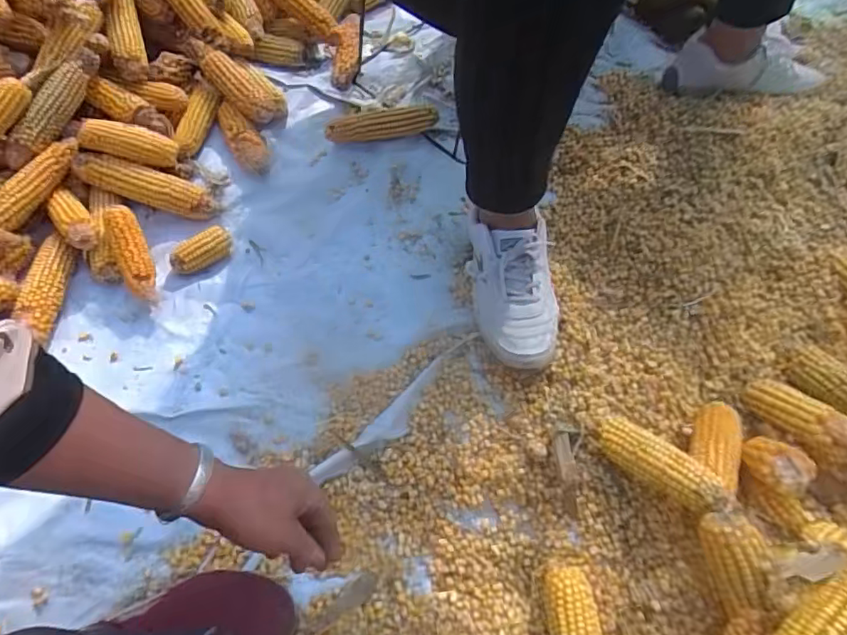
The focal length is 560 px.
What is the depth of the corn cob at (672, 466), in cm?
57.2
